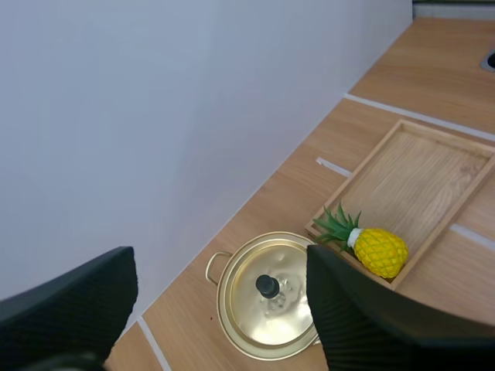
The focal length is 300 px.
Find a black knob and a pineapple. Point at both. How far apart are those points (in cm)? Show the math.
Black knob: pixel (267, 285), depth ~ 38.5 cm
Pineapple: pixel (379, 249), depth ~ 38.2 cm
Difference in the image plane ~ 15.1 cm
Depth difference = 38.5 - 38.2 = 0.3 cm
Straight-line distance = sqrt(difference in the image plane**2 + depth difference**2) = sqrt(15.1**2 + 0.3**2) = 15.1 cm
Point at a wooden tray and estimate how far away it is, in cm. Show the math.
Position in the image: (414, 182)
Edges: (366, 158), (447, 227)
Size in the image = sqrt((447 - 366)**2 + (227 - 158)**2) = 106 px
Actual size ~ 16.5 cm
Distance = focal length * actual size / size in the image = 300 * 16.5 / 106 = 46.7 cm
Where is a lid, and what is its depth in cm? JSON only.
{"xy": [264, 308], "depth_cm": 39.6}
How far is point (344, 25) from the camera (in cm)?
56.2
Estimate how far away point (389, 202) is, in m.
0.471
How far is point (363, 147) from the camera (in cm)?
56.1
